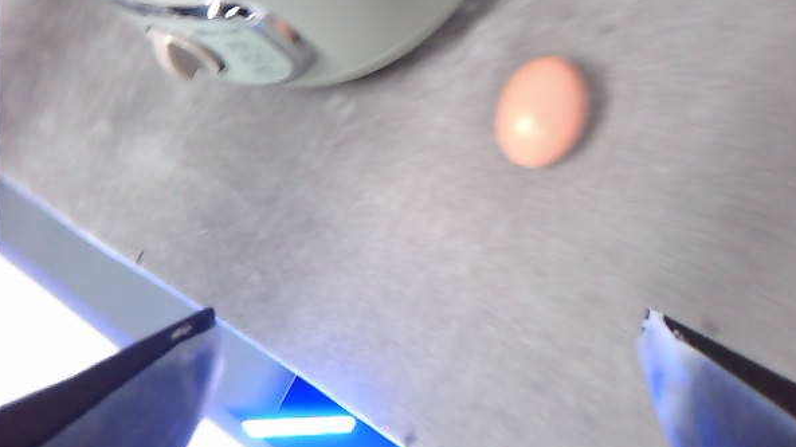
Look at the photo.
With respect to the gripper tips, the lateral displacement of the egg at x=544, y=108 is 5.6 cm to the right.
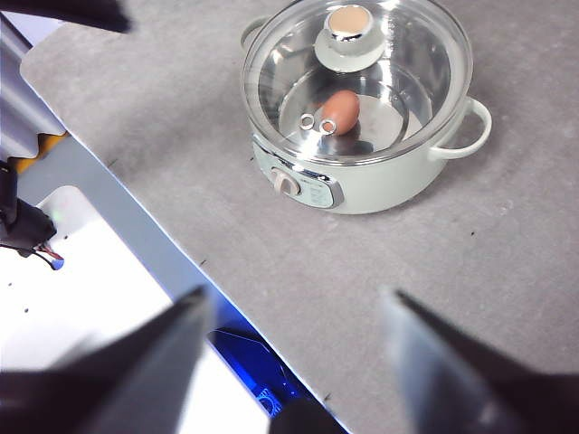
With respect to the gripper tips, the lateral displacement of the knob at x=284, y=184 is 1.2 cm to the left.
